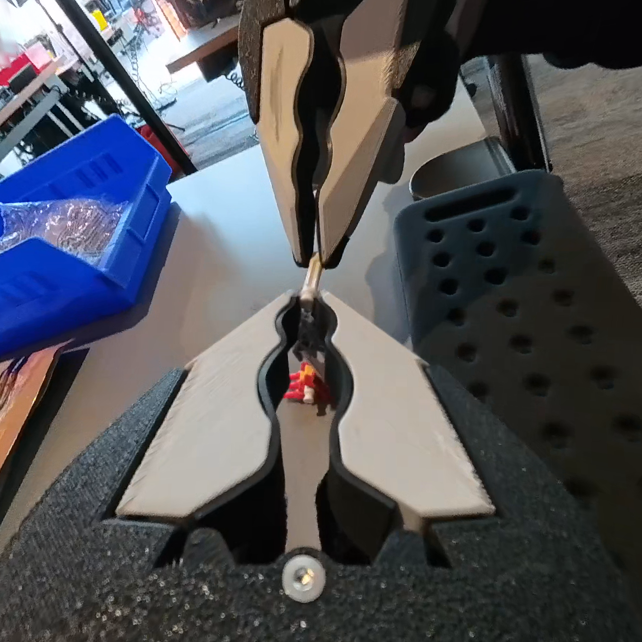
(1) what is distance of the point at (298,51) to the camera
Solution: 160 mm.
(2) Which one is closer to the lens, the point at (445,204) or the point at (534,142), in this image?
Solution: The point at (445,204).
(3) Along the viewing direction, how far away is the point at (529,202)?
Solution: 228 mm.
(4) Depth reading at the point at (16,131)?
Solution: 1978 mm.
